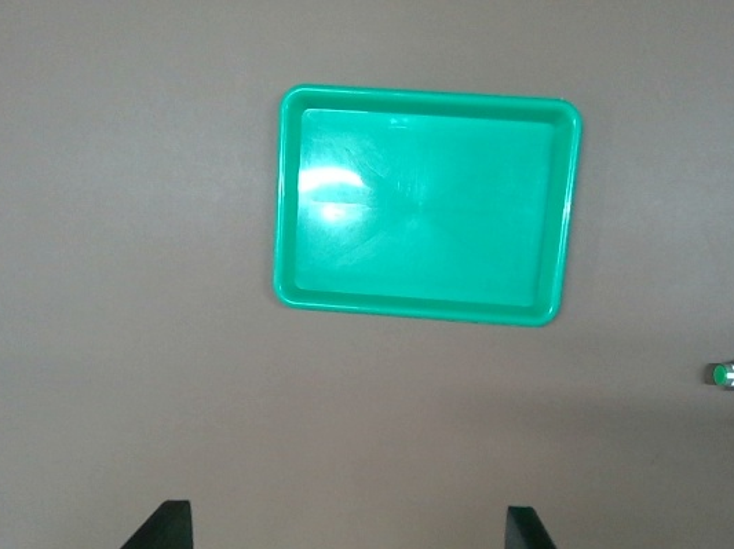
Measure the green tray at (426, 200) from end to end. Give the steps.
Actual span ≈ 33.4 cm
Opposite edges: (278, 196), (569, 214)
Span in pixels = sqrt((569 - 278)^2 + (214 - 196)^2) = 292 px
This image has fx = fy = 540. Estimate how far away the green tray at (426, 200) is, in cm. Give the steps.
Distance = focal length * actual span / span in pixels = 540 * 33.4 / 292 = 61.8 cm
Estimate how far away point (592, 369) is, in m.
0.66
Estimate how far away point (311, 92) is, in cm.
59.4
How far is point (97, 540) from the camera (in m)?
0.73
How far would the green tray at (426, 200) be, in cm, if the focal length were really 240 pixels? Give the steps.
Distance = focal length * actual span / span in pixels = 240 * 33.4 / 292 = 27.5 cm
